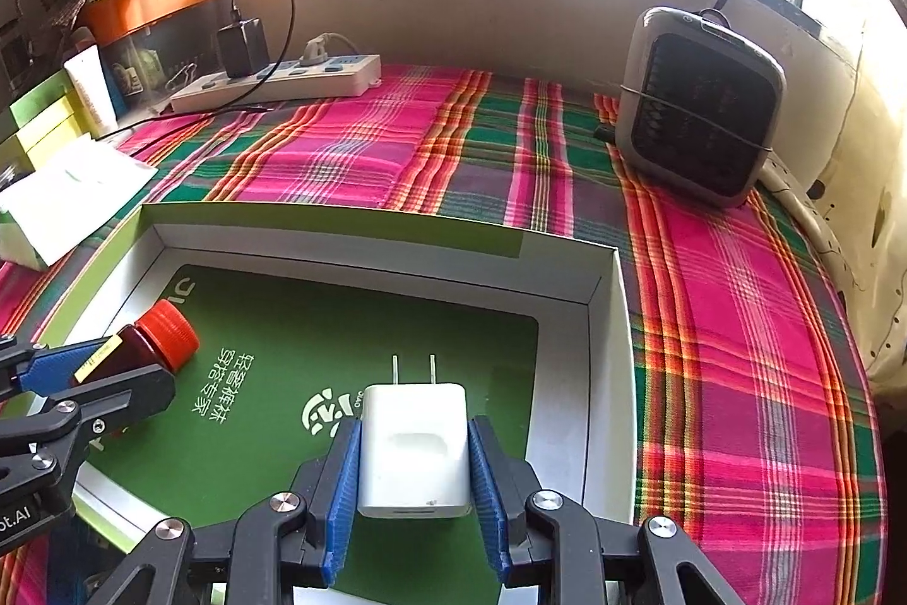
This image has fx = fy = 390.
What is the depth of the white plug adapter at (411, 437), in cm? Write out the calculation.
Actual size ≈ 3.1 cm
Edge pixels: (361, 437), (467, 437)
Apparent size = 467 - 361 = 106 px
Distance = focal length · actual size / apparent size = 390 · 3.1 / 106 = 11.4 cm
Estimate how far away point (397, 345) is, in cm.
15.4
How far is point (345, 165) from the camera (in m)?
0.238
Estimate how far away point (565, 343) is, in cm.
15.0
